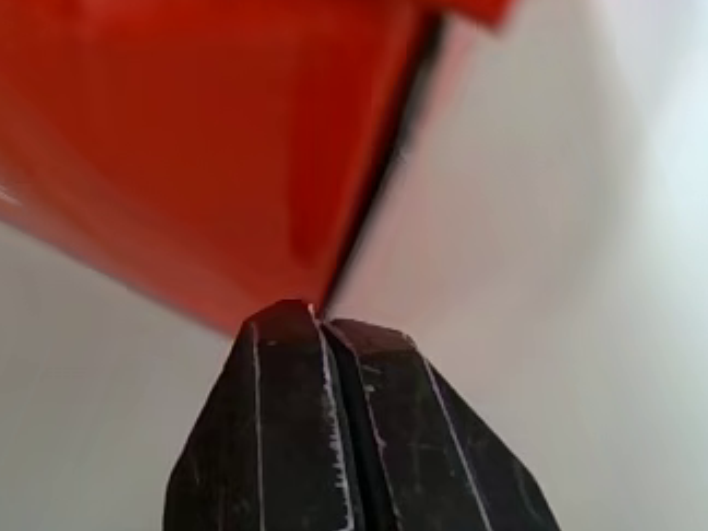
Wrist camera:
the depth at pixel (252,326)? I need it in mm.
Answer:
80 mm
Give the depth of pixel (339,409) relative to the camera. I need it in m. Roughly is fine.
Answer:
0.07 m
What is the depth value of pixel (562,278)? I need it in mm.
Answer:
157 mm
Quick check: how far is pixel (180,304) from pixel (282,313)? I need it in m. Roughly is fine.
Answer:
0.05 m
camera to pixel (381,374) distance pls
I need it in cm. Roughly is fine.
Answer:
8 cm
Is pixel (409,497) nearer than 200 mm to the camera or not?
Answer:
yep
